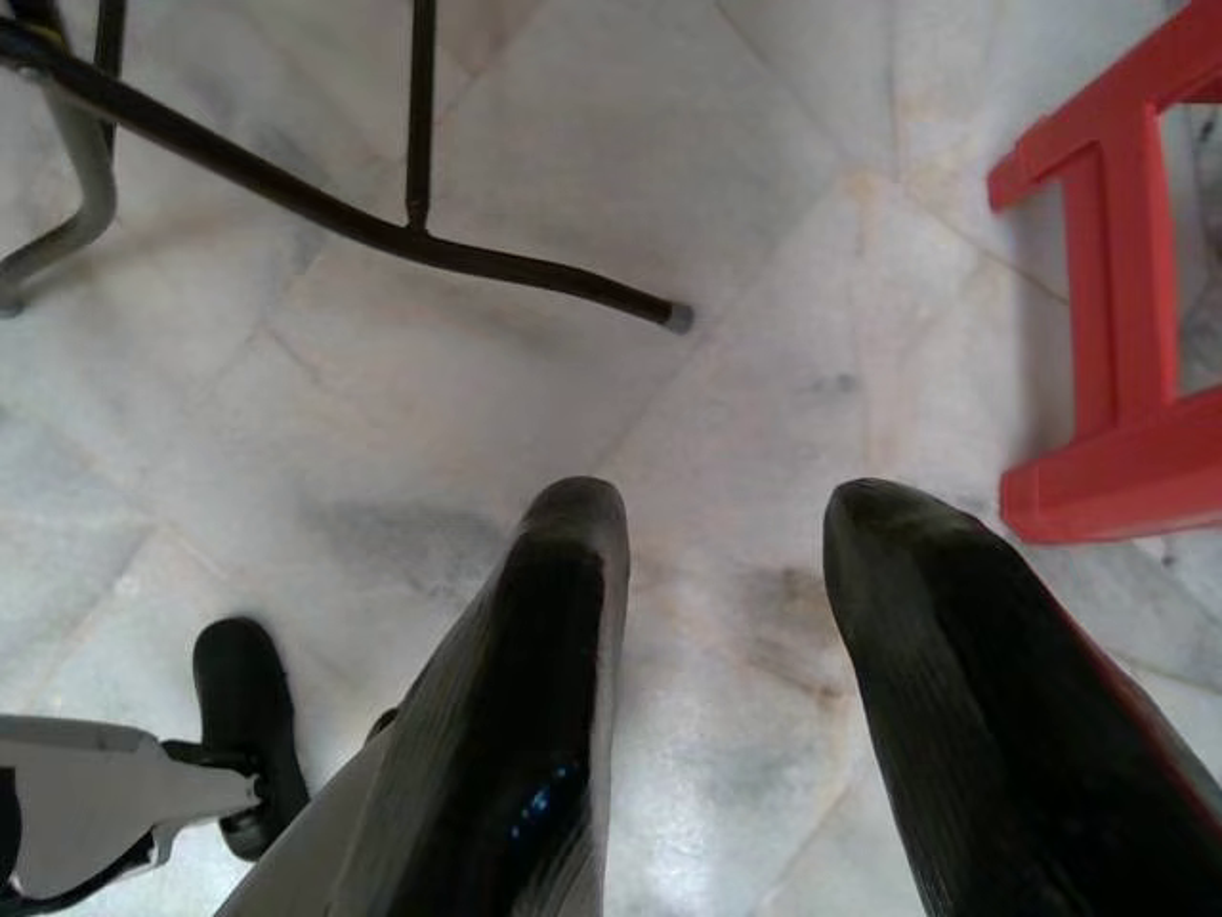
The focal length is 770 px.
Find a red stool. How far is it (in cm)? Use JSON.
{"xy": [1127, 287], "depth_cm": 52.4}
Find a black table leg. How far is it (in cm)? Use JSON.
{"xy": [342, 211], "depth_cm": 50.4}
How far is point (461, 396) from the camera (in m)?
0.682
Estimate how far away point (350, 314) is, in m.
0.697
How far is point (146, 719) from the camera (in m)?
0.652
